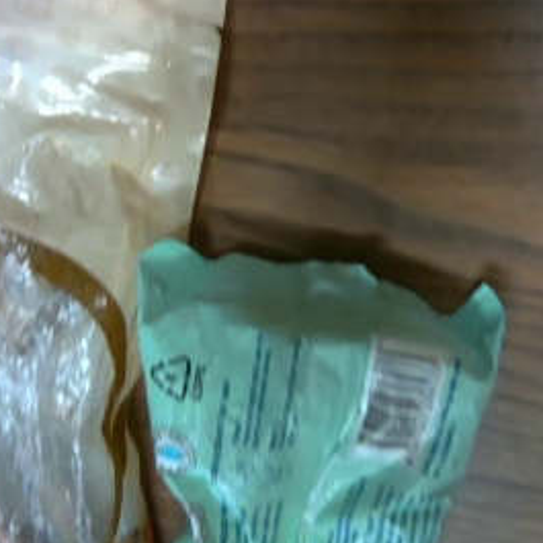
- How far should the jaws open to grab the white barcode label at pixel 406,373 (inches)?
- ~0.6 inches
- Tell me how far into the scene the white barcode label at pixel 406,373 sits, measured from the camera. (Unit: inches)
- ~5.4 inches
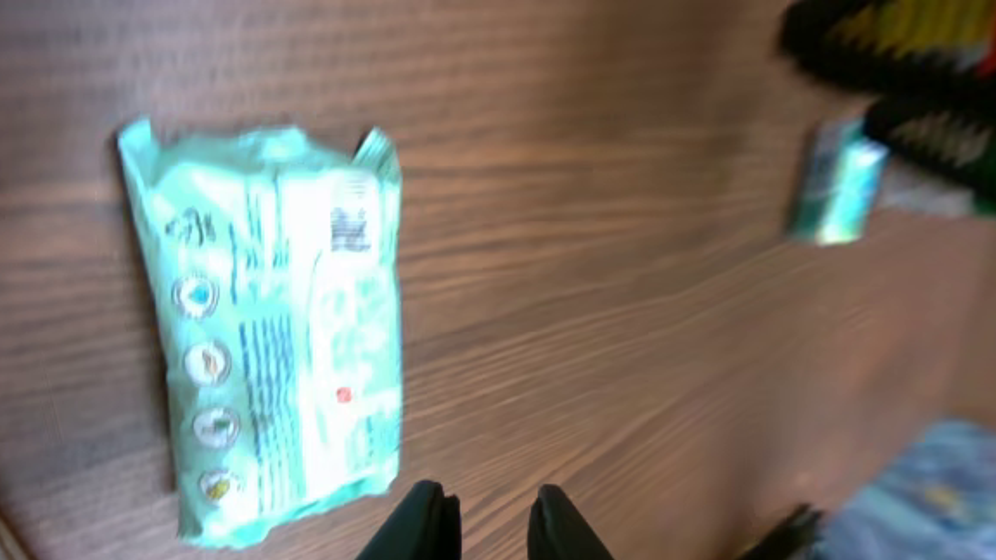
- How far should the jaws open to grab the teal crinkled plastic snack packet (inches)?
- ~2.8 inches
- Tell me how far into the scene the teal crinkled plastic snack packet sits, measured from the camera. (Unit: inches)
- ~6.3 inches
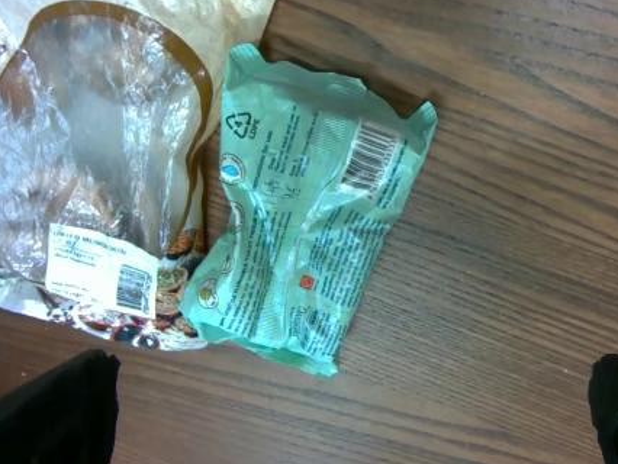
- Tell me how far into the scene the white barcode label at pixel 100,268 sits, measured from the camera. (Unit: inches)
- ~8.2 inches
